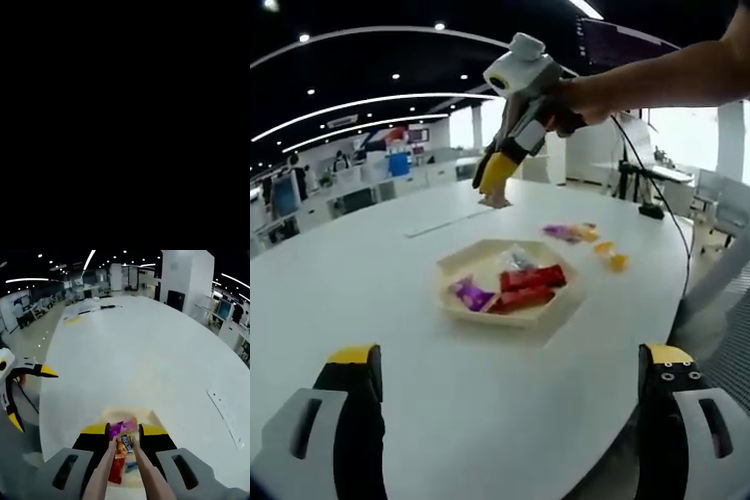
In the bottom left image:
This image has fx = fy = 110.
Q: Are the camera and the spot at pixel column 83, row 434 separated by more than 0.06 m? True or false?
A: True
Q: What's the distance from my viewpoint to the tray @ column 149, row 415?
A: 0.265 m
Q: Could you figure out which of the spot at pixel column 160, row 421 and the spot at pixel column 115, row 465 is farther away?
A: The spot at pixel column 160, row 421
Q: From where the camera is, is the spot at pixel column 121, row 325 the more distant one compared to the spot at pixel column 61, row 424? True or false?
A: True
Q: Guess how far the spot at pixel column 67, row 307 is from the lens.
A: 1.117 m
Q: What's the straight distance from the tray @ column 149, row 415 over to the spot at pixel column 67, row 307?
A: 1.551 m
